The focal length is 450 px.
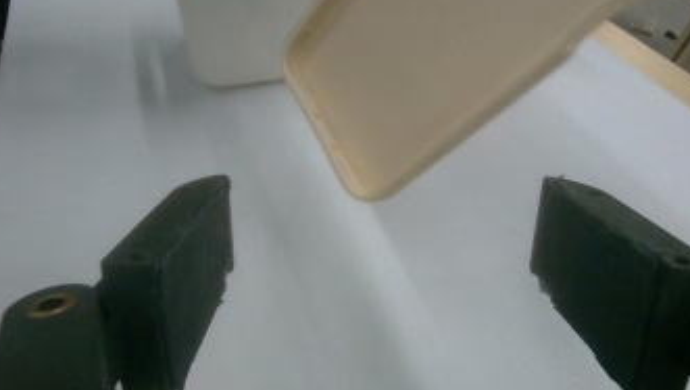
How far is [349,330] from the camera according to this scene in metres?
0.21

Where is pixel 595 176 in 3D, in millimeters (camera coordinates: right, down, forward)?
(164, -12, 297)

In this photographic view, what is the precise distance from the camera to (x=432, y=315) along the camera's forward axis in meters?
0.22

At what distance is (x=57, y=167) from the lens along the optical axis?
0.816 feet

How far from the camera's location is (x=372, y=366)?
0.20 m

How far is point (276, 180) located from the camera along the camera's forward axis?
0.26m

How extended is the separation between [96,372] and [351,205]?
0.21m

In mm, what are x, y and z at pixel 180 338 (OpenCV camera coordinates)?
(-27, 23, 74)

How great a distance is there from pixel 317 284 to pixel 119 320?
0.16m

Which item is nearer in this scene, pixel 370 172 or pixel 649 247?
pixel 649 247

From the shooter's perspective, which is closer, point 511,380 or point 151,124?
point 511,380

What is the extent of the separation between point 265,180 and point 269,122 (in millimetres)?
52

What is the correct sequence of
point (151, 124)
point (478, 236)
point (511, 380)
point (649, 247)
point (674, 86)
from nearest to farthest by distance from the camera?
point (649, 247), point (511, 380), point (478, 236), point (151, 124), point (674, 86)

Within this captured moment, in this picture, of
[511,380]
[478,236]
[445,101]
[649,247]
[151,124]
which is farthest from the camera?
[151,124]

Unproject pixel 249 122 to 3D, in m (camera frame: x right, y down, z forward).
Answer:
(-0.062, -0.048, 0.293)

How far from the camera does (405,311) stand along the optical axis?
0.22 metres

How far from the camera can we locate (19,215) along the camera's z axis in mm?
226

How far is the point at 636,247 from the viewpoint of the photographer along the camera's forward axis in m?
0.07

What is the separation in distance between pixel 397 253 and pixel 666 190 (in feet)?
0.64

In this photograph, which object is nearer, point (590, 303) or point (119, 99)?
point (590, 303)

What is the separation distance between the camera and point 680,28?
2098 millimetres

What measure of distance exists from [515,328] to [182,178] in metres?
0.19
